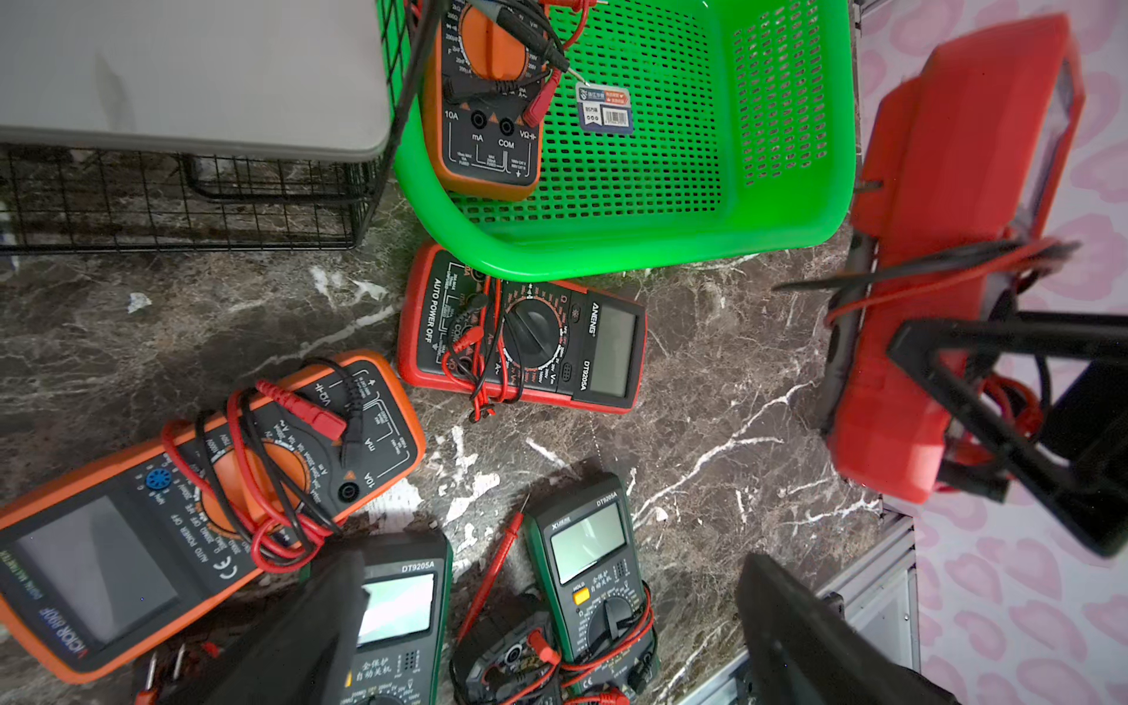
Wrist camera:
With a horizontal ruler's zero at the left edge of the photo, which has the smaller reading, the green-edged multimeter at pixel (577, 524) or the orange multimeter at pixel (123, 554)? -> The orange multimeter.
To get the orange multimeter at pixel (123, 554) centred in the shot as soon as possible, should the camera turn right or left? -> Left.
